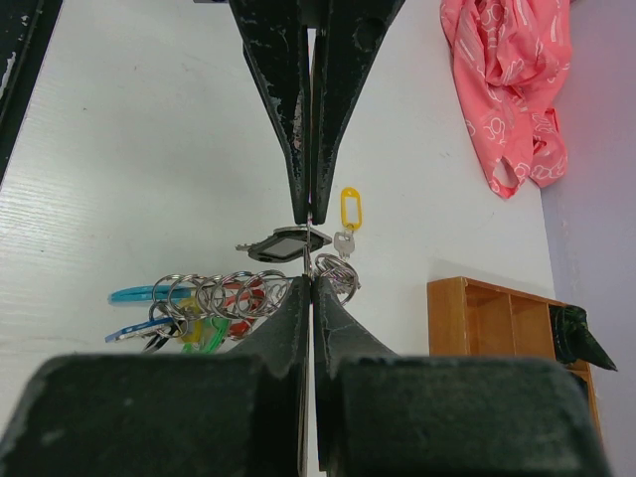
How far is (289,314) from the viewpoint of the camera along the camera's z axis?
0.336ft

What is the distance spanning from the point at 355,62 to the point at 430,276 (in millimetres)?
383

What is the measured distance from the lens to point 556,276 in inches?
24.70

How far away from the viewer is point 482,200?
1.833ft

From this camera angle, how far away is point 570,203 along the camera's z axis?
642 millimetres

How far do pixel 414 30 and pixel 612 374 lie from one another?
57.0cm

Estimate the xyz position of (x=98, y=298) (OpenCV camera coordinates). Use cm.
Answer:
(-15.2, 4.1, 26.7)

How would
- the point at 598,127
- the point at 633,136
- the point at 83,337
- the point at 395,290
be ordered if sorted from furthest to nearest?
the point at 598,127 → the point at 633,136 → the point at 395,290 → the point at 83,337

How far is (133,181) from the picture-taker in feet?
0.98

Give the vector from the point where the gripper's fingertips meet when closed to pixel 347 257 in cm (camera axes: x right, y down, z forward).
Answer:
(3.2, 0.2, 24.5)

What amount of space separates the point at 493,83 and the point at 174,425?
649 mm

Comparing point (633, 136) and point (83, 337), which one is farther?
point (633, 136)

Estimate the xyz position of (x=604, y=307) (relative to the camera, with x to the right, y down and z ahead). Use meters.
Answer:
(0.424, 0.100, 0.567)

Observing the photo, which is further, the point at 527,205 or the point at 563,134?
the point at 563,134

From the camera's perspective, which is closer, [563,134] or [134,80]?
[134,80]

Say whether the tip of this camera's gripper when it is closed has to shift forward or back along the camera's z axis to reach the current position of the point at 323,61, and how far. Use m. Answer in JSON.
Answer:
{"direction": "back", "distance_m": 0.042}

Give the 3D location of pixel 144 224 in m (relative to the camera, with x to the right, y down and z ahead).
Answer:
(-0.132, -0.012, 0.296)

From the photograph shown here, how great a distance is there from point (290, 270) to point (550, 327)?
353 mm

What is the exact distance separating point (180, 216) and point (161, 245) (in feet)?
0.10

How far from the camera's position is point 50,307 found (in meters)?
0.25

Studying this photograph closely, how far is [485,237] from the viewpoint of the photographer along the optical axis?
0.54 meters

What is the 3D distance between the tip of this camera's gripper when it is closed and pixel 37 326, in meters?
0.20

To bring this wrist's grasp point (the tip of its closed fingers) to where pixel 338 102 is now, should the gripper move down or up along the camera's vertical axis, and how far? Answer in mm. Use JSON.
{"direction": "up", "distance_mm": 58}

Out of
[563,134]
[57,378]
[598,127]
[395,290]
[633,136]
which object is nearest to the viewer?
[57,378]

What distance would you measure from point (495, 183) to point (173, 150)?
462 mm

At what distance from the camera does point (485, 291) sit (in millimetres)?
448

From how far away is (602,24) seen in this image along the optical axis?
661mm
